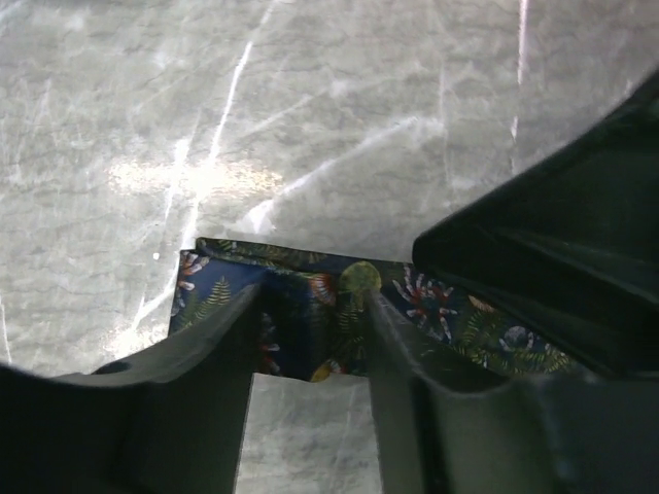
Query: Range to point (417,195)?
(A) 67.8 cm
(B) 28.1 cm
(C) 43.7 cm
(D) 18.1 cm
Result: (D) 18.1 cm
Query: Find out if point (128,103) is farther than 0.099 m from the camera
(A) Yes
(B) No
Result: (A) Yes
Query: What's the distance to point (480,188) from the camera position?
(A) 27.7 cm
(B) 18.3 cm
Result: (B) 18.3 cm
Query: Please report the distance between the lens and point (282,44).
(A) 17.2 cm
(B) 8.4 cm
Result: (A) 17.2 cm
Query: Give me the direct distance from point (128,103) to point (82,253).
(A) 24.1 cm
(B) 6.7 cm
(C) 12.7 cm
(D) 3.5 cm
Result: (B) 6.7 cm
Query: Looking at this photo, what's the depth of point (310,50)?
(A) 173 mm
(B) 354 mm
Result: (A) 173 mm
